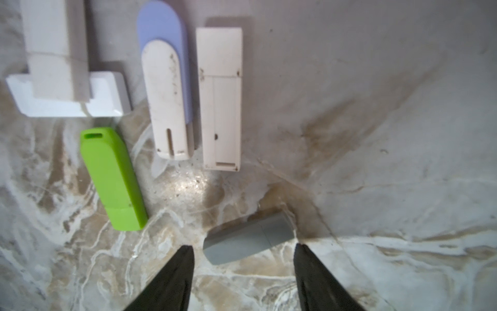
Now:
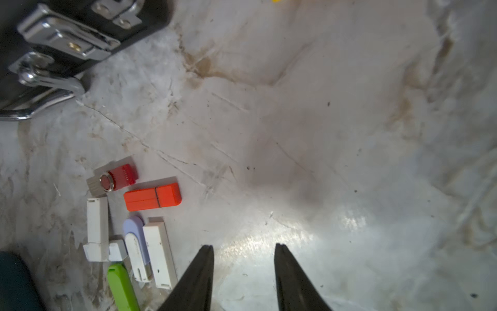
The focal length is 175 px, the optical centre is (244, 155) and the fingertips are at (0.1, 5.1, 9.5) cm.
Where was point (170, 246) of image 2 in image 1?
[251, 89]
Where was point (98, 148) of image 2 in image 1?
out of view
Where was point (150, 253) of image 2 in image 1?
[204, 98]
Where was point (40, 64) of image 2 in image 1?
out of view
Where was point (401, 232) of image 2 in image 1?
out of view
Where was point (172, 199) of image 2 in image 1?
out of view
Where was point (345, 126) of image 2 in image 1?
out of view
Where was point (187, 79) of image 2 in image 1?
out of view
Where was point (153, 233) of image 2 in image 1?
[227, 46]
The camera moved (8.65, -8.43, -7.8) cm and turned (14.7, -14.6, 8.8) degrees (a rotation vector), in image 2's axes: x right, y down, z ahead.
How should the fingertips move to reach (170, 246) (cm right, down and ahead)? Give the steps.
Same point in image 1: (251, 89)
Lens distortion: small
Without the rotation = (251, 89) rotated by (-14.7, 14.6, -8.8) degrees = (289, 132)
Parallax in x = 289 - 170 = 119 px
Pixels from centre = 289 - 244 = 45 px
Depth = (focal length × move right - pixels from centre × move ahead) / parallax = (175 × 8.65 - 45 × (-7.8)) / 119 = (1513.75 - (-351)) / 119 = 1864.75 / 119 = 15.7 cm
Right of the camera ≈ -6.6 cm
Down from the camera ≈ 7.6 cm
From the fingertips = (right, down, depth) - fingertips = (-6.6, 7.6, 15.7) - (0.1, 5.1, 9.5) = (-6.7, 2.5, 6.2) cm
Would closing now pinch that exact spot? no
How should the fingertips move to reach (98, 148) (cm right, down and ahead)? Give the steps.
Same point in image 1: out of view, so can't triangulate
Depth by eye ≈ 16.7 cm
Right of the camera ≈ -14.1 cm
Down from the camera ≈ -0.6 cm
From the fingertips = (right, down, depth) - fingertips = (-14.1, -0.6, 16.7) - (0.1, 5.1, 9.5) = (-14.2, -5.7, 7.2) cm
Would closing now pinch that exact spot? no
